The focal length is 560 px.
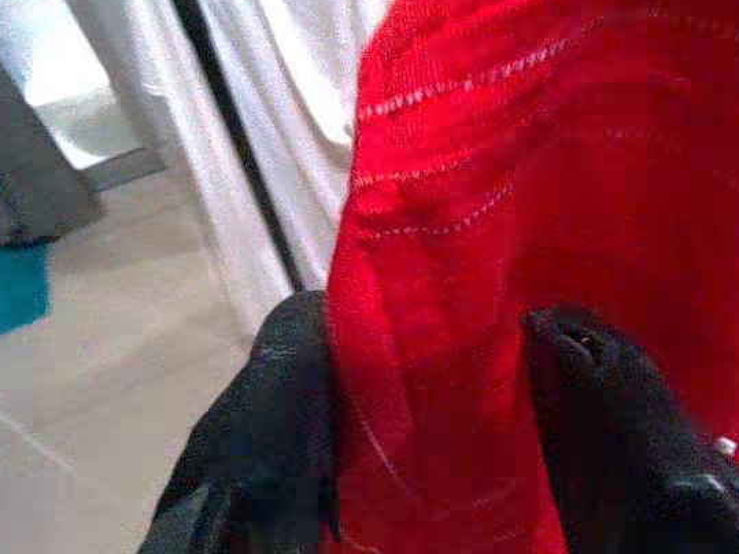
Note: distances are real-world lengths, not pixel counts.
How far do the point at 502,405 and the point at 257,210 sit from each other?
0.71 metres

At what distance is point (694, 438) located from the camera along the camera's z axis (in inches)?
2.39

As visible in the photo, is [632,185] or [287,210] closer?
[632,185]

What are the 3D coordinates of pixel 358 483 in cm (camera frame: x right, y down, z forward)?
(-0.2, 3.4, 9.1)

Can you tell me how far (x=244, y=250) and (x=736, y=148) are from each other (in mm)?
827

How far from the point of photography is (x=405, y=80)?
7.0cm

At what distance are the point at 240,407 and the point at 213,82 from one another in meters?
0.64

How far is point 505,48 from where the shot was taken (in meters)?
0.07

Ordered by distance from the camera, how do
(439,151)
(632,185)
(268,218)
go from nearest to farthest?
(439,151) → (632,185) → (268,218)

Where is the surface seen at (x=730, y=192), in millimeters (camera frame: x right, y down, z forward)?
(54, -13, 80)

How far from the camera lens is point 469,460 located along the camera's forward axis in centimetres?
9.6

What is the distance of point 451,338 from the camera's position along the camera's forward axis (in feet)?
0.28

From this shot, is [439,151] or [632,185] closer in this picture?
[439,151]

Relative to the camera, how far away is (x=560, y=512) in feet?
0.27

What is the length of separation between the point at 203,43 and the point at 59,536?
80.2 cm

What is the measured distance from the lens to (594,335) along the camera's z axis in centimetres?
7.6

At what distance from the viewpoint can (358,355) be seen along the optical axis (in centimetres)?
8.1

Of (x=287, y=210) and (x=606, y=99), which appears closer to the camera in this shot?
(x=606, y=99)

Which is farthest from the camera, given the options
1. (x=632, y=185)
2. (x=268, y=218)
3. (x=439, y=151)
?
(x=268, y=218)

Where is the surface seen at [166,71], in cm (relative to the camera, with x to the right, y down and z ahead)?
(-23.9, -24.2, 66.0)

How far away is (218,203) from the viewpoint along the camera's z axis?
806 mm
